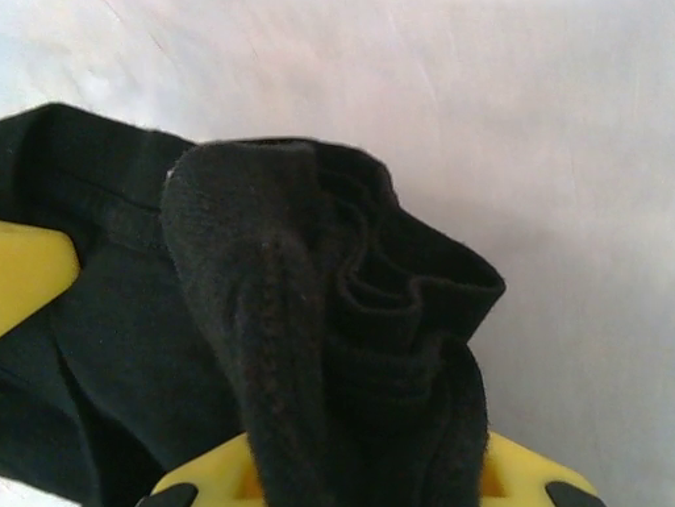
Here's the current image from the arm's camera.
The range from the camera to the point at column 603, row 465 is 6 in.
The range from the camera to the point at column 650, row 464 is 6 in.
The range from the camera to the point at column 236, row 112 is 10 in.
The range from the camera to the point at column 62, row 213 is 6 in.
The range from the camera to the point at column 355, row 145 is 9 in.
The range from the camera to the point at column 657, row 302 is 6 in.
